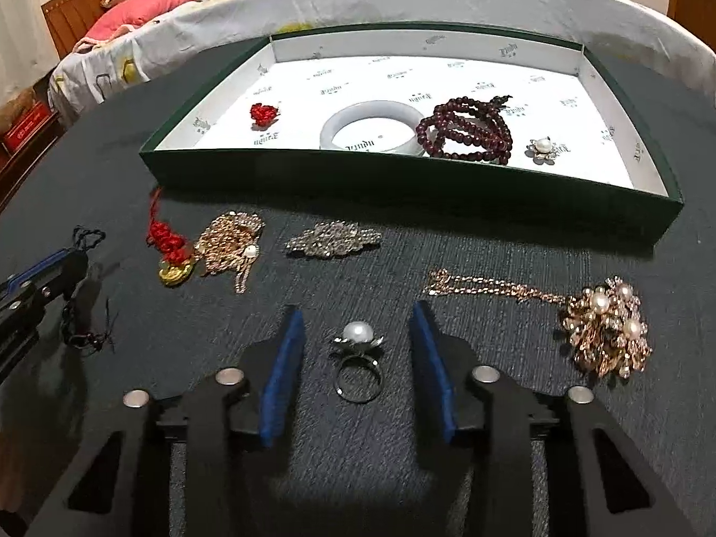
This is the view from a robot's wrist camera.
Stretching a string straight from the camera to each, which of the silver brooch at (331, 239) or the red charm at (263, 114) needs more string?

the red charm

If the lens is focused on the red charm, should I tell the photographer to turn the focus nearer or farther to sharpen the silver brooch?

nearer

